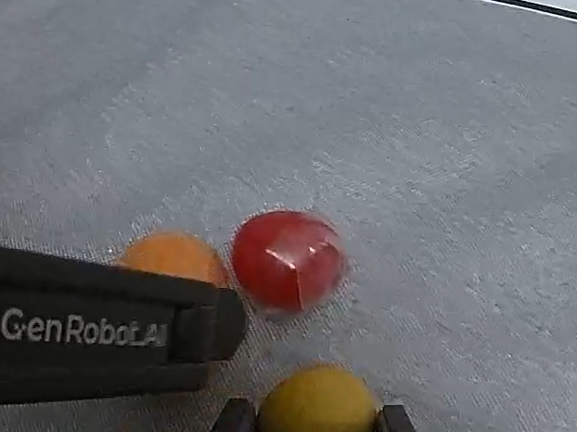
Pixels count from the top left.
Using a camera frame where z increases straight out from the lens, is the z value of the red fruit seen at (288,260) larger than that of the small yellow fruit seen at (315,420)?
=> Yes
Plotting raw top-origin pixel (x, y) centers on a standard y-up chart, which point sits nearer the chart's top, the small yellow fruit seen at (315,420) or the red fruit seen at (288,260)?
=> The small yellow fruit
